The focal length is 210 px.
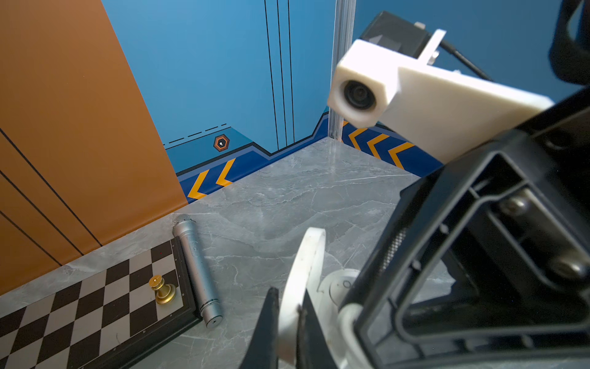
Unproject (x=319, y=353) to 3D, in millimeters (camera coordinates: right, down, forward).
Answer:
(9, 47, 60)

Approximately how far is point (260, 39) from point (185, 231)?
1.532 feet

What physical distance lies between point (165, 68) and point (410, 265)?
20.58 inches

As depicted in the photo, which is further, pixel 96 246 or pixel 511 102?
pixel 96 246

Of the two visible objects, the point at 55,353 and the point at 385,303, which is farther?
the point at 55,353

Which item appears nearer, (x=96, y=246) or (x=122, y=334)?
(x=122, y=334)

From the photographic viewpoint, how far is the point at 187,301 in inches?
12.66

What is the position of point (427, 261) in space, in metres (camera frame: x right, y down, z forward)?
(0.049, 0.027, 0.073)

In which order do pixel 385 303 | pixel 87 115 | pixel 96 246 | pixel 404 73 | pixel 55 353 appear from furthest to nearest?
1. pixel 96 246
2. pixel 87 115
3. pixel 55 353
4. pixel 404 73
5. pixel 385 303

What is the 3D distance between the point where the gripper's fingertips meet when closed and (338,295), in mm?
30

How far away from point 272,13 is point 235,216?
48.4cm

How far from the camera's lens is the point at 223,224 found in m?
0.490

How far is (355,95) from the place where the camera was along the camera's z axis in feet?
0.361

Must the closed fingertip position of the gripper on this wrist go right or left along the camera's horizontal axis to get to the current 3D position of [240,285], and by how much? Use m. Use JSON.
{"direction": "left", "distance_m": 0.085}

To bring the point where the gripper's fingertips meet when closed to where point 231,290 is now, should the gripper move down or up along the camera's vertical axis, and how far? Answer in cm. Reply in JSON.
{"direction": "down", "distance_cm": 13.2}

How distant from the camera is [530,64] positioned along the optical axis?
1.318 feet

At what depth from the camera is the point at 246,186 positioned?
597 mm

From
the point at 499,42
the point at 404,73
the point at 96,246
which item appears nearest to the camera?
the point at 404,73

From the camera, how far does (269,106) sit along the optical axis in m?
0.625

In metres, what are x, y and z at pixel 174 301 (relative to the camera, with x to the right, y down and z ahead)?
(-0.176, 0.177, 0.322)

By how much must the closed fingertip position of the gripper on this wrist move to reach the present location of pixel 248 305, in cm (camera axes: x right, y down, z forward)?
(-6.5, 14.6, 25.4)

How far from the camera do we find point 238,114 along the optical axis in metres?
0.573

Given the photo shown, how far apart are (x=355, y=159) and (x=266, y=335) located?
657 mm

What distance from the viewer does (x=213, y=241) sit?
452mm

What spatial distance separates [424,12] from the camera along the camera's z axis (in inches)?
19.52

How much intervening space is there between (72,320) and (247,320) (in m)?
0.258

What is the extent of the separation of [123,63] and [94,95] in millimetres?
75
